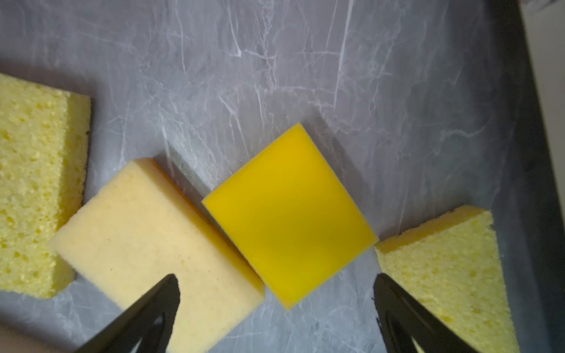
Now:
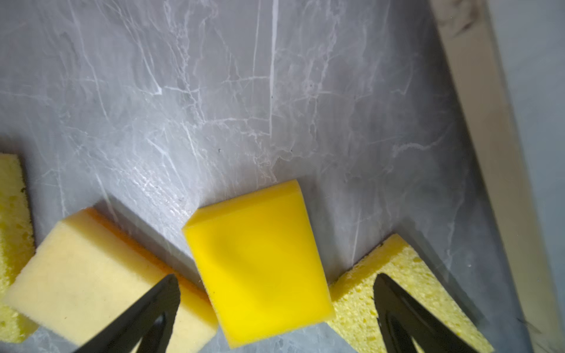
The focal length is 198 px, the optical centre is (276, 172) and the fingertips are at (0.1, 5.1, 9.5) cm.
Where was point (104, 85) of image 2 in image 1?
[189, 42]
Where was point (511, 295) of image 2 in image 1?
[539, 290]
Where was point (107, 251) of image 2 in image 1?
[170, 199]
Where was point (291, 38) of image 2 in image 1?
[363, 22]
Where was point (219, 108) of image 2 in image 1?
[291, 76]
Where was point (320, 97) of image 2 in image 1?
[381, 77]
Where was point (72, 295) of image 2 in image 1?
[125, 244]
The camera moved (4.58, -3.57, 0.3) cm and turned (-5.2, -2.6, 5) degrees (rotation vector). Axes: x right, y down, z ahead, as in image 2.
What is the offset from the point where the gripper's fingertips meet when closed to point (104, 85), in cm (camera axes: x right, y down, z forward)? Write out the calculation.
Match in image 1: (189, 42)
Lens distortion: small
Without the rotation = (189, 42) rotated by (5.2, 2.6, -5) degrees = (182, 26)
Shift in x = 182 − 104 = 78 px
Pixels from centre = 182 − 276 = -94 px
Depth = (focal length × move right − pixels from centre × move ahead) / shift = (198 × 4.58 − (-94) × 0.3) / 78 = (906.84 − (-28.2)) / 78 = 935.04 / 78 = 12.0 cm
Right of the camera ≈ -10.4 cm
Down from the camera ≈ -4.9 cm
Offset = (right, down, depth) − fingertips = (-10.4, -4.9, 12.0) − (0.1, 5.1, 9.5) = (-10.5, -10.0, 2.5) cm
Would closing now pinch that exact spot? no
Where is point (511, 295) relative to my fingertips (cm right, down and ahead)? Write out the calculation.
Match in image 1: (539, 290)
Lens distortion: small
Without the rotation = (539, 290) rotated by (5.2, 2.6, -5) degrees = (561, 250)
Shift in x = 561 − 511 = 50 px
Pixels from centre = 561 − 276 = 285 px
Depth = (focal length × move right − pixels from centre × move ahead) / shift = (198 × 4.58 − 285 × 0.3) / 50 = (906.84 − 85.5) / 50 = 821.34 / 50 = 16.4 cm
Right of the camera ≈ 19.5 cm
Down from the camera ≈ 9.5 cm
Offset = (right, down, depth) − fingertips = (19.5, 9.5, 16.4) − (0.1, 5.1, 9.5) = (19.4, 4.4, 6.9) cm
Would closing now pinch that exact spot? no
